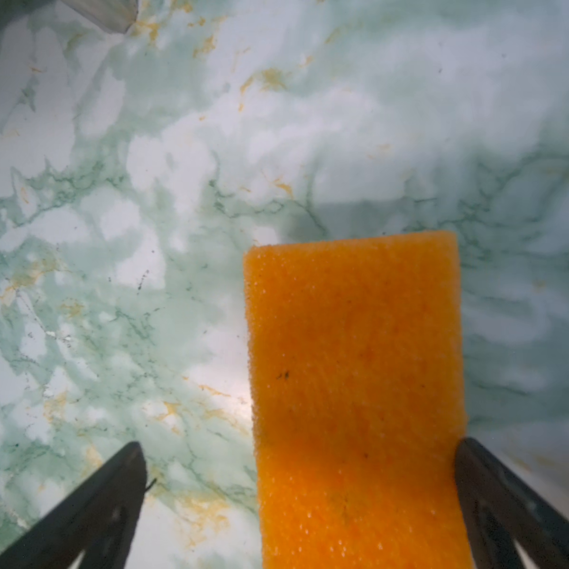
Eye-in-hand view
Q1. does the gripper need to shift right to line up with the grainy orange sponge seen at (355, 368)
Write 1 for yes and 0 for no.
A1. 1

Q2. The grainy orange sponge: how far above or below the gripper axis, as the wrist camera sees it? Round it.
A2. Nudge it 1 in up.

